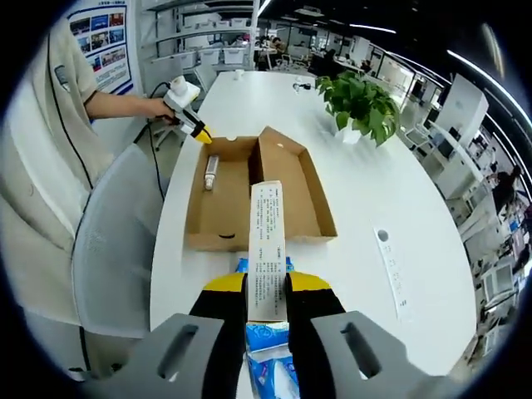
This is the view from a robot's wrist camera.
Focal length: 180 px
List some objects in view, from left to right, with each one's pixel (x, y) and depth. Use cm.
gray mesh chair: [205, 74], 100.0 cm
white tube: [213, 160], 48.1 cm
open cardboard box: [218, 219], 40.2 cm
blue plastic packet: [243, 263], 30.2 cm
blue plastic packet: [258, 337], 22.2 cm
green potted plant: [357, 104], 50.0 cm
white power strip: [393, 268], 35.2 cm

